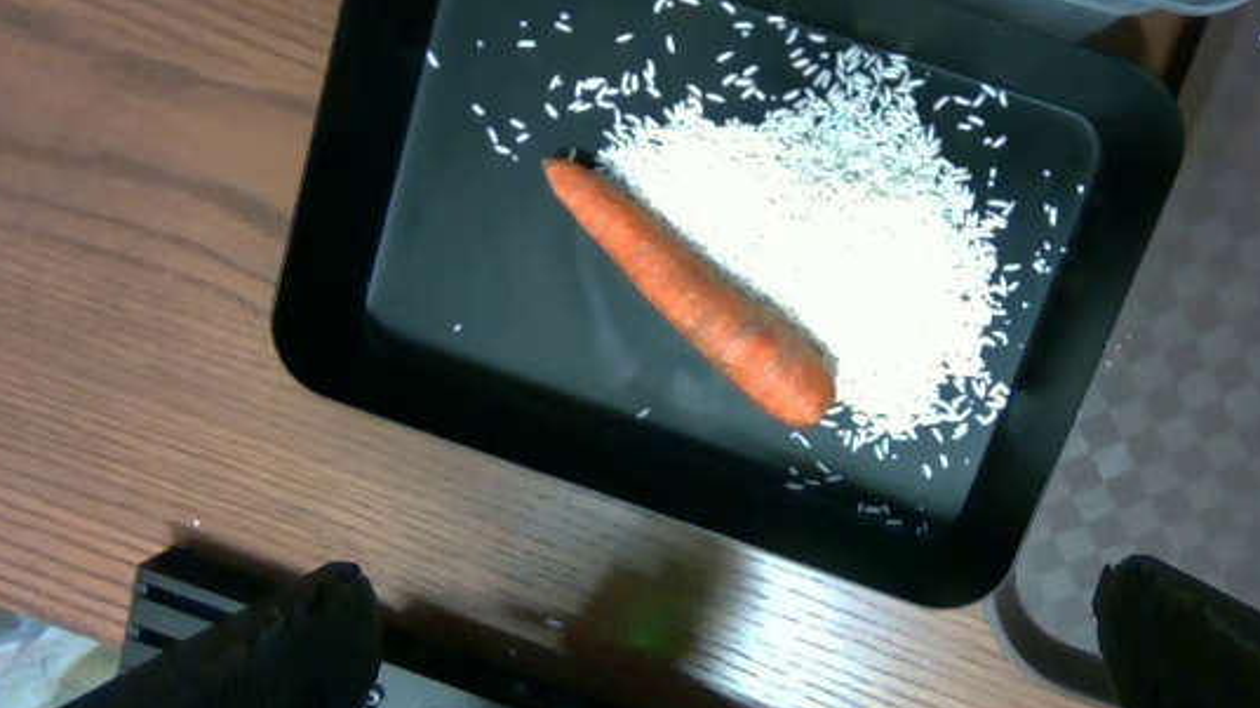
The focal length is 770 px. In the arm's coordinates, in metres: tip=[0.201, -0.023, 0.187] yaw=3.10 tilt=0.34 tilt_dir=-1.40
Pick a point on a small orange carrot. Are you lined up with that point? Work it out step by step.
Small orange carrot: pixel (689, 328)
Spot straight below the gripper: (765, 366)
Gap right in the image ≈ -0.027 m
Gap up in the image ≈ 0.012 m
Image right, in the arm's axes = (cos(yaw), sin(yaw)) = (cos(3.10), sin(3.10)) = (-0.999, 0.042)
Image up, in the arm's axes = (-sin(yaw), cos(yaw)) = (-0.042, -0.999)
Move = gap right × image right + gap up × image up = -0.027 × (-0.999, 0.042) + 0.012 × (-0.042, -0.999) = (0.026, -0.013) m
New position = tip + move = (0.201, -0.023) + (0.026, -0.013) = (0.227, -0.036) m
Length of the move = √(0.026² + (-0.013)²) = 0.029 m
Lined up (within 0.02 m)? 0.029 ≥ 0.02, so no
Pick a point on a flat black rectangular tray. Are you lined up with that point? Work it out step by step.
Flat black rectangular tray: pixel (445, 259)
Spot straight below the gripper: (765, 366)
Gap right in the image ≈ -0.127 m
Gap up in the image ≈ 0.035 m
Image right, in the arm's axes = (cos(yaw), sin(yaw)) = (cos(3.10), sin(3.10)) = (-0.999, 0.042)
Image up, in the arm's axes = (-sin(yaw), cos(yaw)) = (-0.042, -0.999)
Move = gap right × image right + gap up × image up = -0.127 × (-0.999, 0.042) + 0.035 × (-0.042, -0.999) = (0.125, -0.040) m
New position = tip + move = (0.201, -0.023) + (0.125, -0.040) = (0.326, -0.063) m
Length of the move = √(0.125² + (-0.040)²) = 0.131 m
Lined up (within 0.02 m)? 0.131 ≥ 0.02, so no
